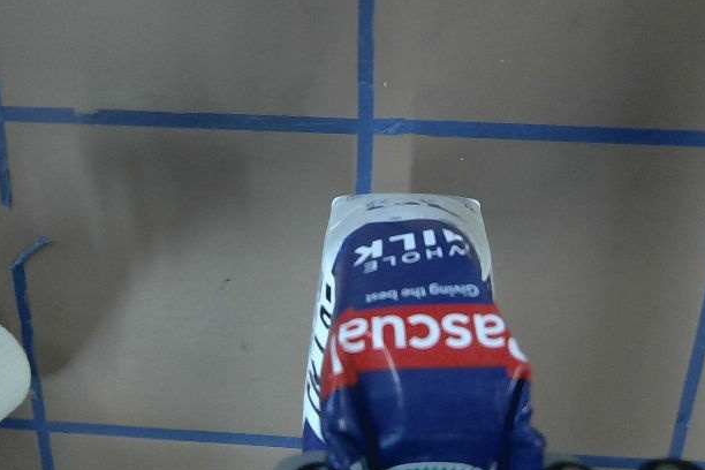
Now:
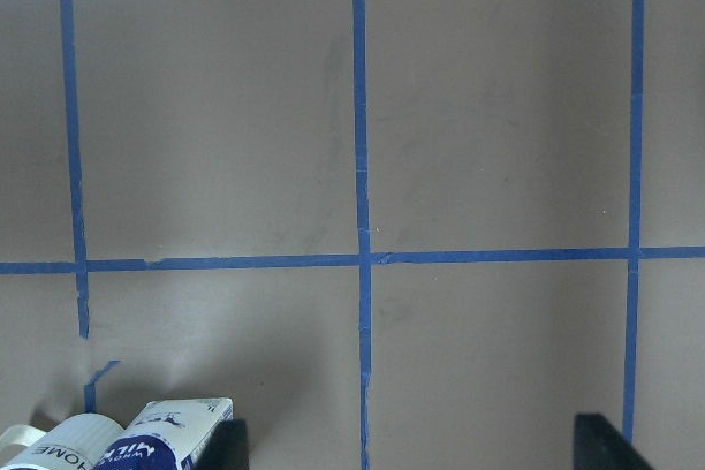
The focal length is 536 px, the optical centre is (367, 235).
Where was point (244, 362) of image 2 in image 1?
[205, 251]
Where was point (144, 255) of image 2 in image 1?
[73, 104]
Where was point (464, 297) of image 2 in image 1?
[498, 188]
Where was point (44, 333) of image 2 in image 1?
out of view
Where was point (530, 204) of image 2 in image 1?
[607, 60]
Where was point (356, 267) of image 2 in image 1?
[353, 137]
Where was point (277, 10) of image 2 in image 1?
out of view
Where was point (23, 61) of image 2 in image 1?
out of view
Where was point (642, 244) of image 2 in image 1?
out of view
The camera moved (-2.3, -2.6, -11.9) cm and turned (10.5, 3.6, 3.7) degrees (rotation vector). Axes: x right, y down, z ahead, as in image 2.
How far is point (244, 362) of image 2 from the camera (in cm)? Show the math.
Match in image 1: (205, 251)
Lens distortion: small
Without the rotation = (205, 251) rotated by (-10.5, -3.6, -3.7) degrees = (168, 365)
Disparity in x = 168 - 244 = -76 px
Pixels from centre = 168 - 367 = -199 px
Depth = (focal length * move right - pixels from centre * move ahead) / disparity = (536 * (-2.3) - (-199) * (-11.9)) / (-76) = (-1232.8 - 2368.1) / (-76) = -3600.9 / (-76) = 47.4 cm
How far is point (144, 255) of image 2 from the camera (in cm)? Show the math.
Match in image 1: (73, 104)
Lens distortion: small
Without the rotation = (73, 104) rotated by (-10.5, -3.6, -3.7) degrees = (31, 222)
Disparity in x = 31 - 144 = -113 px
Pixels from centre = 31 - 367 = -336 px
Depth = (focal length * move right - pixels from centre * move ahead) / disparity = (536 * (-2.3) - (-336) * (-11.9)) / (-113) = (-1232.8 - 3998.4) / (-113) = -5231.2 / (-113) = 46.3 cm
